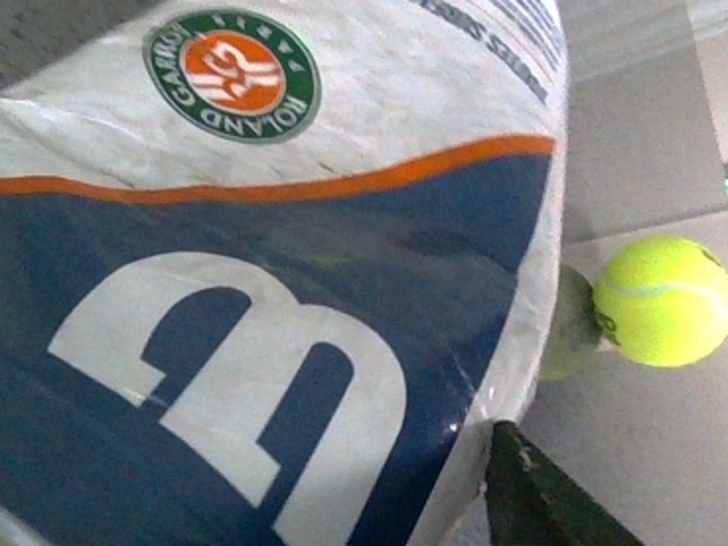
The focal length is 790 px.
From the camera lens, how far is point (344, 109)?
12.1 centimetres

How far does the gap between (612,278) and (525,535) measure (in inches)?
13.37

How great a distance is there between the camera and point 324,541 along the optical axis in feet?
0.244

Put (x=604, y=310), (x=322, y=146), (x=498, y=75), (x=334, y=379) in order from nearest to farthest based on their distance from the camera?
(x=334, y=379) → (x=322, y=146) → (x=498, y=75) → (x=604, y=310)

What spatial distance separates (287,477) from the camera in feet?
0.243

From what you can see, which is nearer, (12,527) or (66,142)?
(12,527)

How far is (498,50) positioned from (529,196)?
3.8cm

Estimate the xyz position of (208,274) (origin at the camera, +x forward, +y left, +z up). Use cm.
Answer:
(8.4, 1.7, 0.0)

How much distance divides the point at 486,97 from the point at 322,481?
9.0 cm

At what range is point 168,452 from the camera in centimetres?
6.8

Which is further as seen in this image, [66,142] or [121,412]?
[66,142]

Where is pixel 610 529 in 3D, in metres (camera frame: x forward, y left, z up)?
(0.080, -0.025, -0.026)

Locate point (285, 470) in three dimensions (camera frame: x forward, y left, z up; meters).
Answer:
(0.074, 0.008, -0.019)

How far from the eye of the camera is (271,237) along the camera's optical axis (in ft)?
0.311

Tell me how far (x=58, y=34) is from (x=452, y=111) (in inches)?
3.25

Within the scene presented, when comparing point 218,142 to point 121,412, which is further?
point 218,142

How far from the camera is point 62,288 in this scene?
7.3 cm

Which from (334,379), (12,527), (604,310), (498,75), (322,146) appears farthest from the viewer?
(604,310)

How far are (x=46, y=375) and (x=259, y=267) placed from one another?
0.098 feet

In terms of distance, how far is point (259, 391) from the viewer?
7.7 centimetres

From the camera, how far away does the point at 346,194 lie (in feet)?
0.359

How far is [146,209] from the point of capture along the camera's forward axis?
8.7 centimetres
